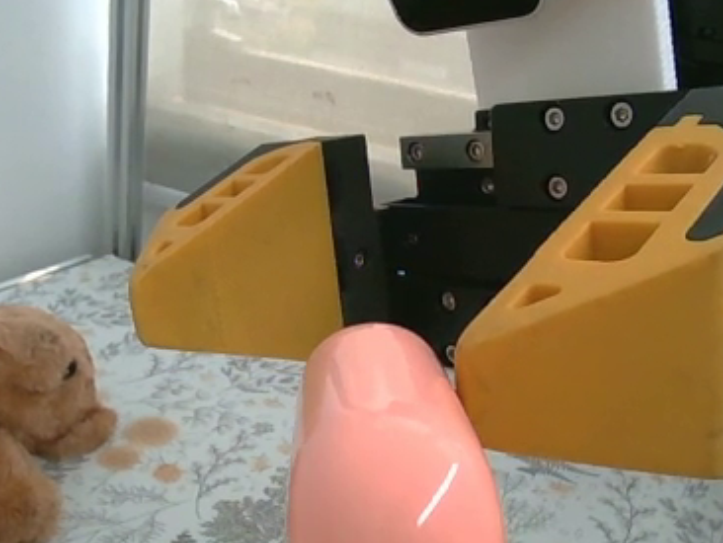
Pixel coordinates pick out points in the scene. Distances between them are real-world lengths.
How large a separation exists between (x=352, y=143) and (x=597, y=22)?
0.066 meters

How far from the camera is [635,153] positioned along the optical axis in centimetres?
12.7

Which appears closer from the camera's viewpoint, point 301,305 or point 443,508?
point 443,508

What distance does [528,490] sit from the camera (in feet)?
1.925

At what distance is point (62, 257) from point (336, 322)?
820 mm

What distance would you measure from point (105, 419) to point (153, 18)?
547mm

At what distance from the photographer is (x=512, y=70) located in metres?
0.182

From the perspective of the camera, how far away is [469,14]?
0.567 feet

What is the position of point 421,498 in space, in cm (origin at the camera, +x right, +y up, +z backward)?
(0.5, -2.0, -6.6)

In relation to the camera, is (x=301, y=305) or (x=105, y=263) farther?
(x=105, y=263)

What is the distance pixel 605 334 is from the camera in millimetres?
98

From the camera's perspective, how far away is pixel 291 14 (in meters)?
0.869

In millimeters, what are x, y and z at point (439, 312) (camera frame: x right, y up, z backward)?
(21, -11, -206)

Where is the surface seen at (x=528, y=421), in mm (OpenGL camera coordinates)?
(22, -20, -102)

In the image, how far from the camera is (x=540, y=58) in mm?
178

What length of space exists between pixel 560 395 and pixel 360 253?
114 millimetres

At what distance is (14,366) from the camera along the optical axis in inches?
19.71

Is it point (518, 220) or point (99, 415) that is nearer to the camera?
point (518, 220)

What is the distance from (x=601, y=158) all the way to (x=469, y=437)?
10.6cm

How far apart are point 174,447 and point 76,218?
0.461m

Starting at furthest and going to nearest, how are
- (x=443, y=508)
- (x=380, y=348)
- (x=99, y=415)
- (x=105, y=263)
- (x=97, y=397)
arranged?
(x=105, y=263) → (x=97, y=397) → (x=99, y=415) → (x=380, y=348) → (x=443, y=508)

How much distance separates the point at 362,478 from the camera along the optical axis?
0.222ft

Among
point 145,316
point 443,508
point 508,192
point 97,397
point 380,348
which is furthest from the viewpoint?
point 97,397
